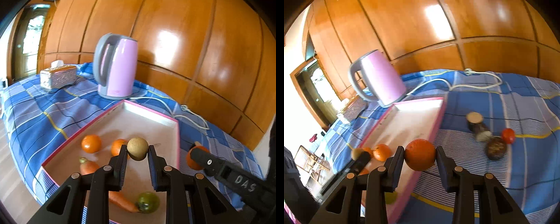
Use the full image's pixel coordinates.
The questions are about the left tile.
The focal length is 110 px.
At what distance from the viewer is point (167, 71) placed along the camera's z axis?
47.5 cm

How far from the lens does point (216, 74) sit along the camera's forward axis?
38.2 centimetres

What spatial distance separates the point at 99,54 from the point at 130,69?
0.130 metres

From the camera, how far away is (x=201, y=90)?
449 millimetres

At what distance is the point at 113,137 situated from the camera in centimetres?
22.4

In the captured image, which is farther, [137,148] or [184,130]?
[184,130]

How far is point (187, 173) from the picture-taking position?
0.632ft

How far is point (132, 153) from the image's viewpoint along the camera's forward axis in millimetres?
105

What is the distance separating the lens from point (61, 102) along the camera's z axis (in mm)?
274

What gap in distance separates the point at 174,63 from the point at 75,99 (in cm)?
46.3

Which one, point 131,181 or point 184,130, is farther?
point 184,130

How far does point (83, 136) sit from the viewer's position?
0.185 metres

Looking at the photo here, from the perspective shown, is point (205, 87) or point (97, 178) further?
point (205, 87)

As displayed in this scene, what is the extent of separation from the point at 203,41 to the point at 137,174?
1.956 feet

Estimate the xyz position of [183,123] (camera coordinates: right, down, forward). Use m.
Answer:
(0.167, 0.012, 0.358)

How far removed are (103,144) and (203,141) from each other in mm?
326

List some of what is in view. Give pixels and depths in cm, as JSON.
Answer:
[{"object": "pink tray", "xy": [178, 138], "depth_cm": 24.0}, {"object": "brown fruit", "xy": [137, 148], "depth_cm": 10.5}]

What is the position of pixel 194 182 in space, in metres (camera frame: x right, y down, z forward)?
(0.043, 0.047, 0.060)
